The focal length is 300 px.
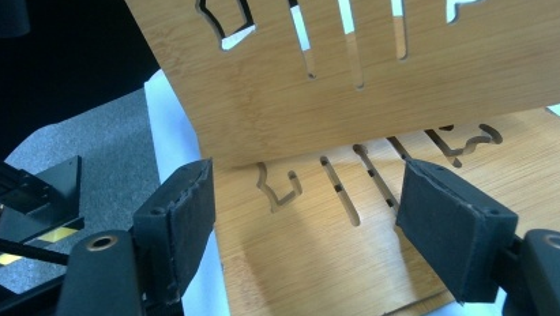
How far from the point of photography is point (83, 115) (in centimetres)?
137.9

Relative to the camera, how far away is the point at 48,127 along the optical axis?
1.390 m

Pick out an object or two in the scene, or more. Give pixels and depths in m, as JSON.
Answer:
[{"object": "stacked board", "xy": [333, 239], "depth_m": 0.109}]

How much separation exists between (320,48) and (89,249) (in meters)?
0.079

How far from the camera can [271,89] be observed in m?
0.090

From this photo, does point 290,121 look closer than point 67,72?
Yes

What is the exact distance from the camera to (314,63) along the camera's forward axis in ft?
0.274

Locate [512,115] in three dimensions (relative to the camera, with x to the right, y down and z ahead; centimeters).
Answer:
(9.4, -1.7, 11.9)

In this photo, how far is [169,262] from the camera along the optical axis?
82 millimetres

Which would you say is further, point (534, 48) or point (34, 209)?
point (34, 209)

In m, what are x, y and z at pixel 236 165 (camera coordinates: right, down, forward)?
(-0.019, 0.003, 0.132)

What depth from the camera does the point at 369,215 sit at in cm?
11.0

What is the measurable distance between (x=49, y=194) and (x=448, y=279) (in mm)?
1367

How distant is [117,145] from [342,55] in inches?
51.75

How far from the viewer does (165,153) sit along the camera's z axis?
0.167 metres

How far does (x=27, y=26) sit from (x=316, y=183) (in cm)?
11.5

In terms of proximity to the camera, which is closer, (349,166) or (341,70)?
(341,70)

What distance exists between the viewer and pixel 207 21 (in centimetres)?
8.1
